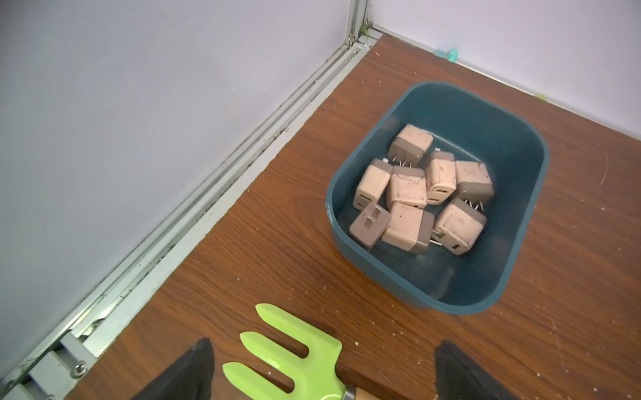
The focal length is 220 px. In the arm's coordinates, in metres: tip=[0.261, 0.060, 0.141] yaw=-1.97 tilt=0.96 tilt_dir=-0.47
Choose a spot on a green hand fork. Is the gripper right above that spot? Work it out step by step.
Green hand fork: pixel (294, 357)
Where the gripper would land: (307, 336)
Error right in the image ≈ -0.011 m
Error up in the image ≈ -0.015 m
Image right, in the arm's axes = (cos(yaw), sin(yaw)) = (cos(-1.97), sin(-1.97)) = (-0.389, -0.921)
Image up, in the arm's axes = (-sin(yaw), cos(yaw)) = (0.921, -0.389)
Move = error right * image right + error up * image up = -0.011 * (-0.389, -0.921) + (-0.015) * (0.921, -0.389) = (-0.010, 0.016) m
Goal = tip + move = (0.261, 0.060) + (-0.010, 0.016) = (0.251, 0.076) m
Distance to move = sqrt((-0.010)^2 + 0.016^2) = 0.019 m
Lined up (within 0.02 m)? 0.019 < 0.02, so yes
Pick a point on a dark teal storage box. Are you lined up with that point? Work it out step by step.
Dark teal storage box: pixel (516, 241)
Where the gripper would land: (307, 336)
Error right in the image ≈ 0.175 m
Error up in the image ≈ 0.065 m
Image right, in the arm's axes = (cos(yaw), sin(yaw)) = (cos(-1.97), sin(-1.97)) = (-0.389, -0.921)
Image up, in the arm's axes = (-sin(yaw), cos(yaw)) = (0.921, -0.389)
Move = error right * image right + error up * image up = 0.175 * (-0.389, -0.921) + 0.065 * (0.921, -0.389) = (-0.008, -0.186) m
Goal = tip + move = (0.261, 0.060) + (-0.008, -0.186) = (0.253, -0.126) m
Distance to move = sqrt((-0.008)^2 + (-0.186)^2) = 0.186 m
Lined up (within 0.02 m)? 0.186 >= 0.02, so no
